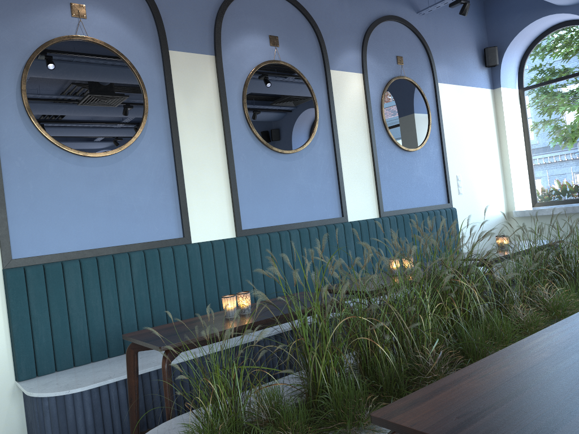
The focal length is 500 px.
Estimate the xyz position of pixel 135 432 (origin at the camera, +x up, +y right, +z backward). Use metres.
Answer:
(-1.12, -0.80, -2.61)

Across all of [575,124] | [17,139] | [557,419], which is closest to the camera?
[557,419]

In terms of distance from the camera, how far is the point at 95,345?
337 centimetres

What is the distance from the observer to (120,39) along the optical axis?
3.71 metres

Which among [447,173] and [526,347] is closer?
[526,347]

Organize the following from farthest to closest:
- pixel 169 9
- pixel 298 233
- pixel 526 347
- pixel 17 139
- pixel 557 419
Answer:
pixel 298 233 → pixel 169 9 → pixel 17 139 → pixel 526 347 → pixel 557 419

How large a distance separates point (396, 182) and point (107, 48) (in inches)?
127

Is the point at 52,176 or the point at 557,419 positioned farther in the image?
the point at 52,176

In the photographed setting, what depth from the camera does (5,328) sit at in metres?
3.12

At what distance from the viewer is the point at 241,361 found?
350 cm

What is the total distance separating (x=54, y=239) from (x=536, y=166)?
20.6 ft

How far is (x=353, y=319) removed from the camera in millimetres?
2187

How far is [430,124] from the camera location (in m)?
5.91

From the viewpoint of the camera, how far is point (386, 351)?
212cm

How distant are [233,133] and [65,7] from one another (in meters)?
1.52

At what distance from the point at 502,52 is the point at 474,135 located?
1259 mm

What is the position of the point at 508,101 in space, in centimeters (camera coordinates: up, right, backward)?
(159, 302, -690)

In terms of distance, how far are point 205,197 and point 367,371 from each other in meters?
2.34

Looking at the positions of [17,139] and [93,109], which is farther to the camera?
[93,109]

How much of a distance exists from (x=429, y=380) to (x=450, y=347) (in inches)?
10.9

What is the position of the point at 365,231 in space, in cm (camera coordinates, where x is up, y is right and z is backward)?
(-15, 76, -503)

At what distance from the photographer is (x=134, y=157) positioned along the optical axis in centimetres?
371

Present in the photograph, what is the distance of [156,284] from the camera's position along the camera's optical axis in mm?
3658
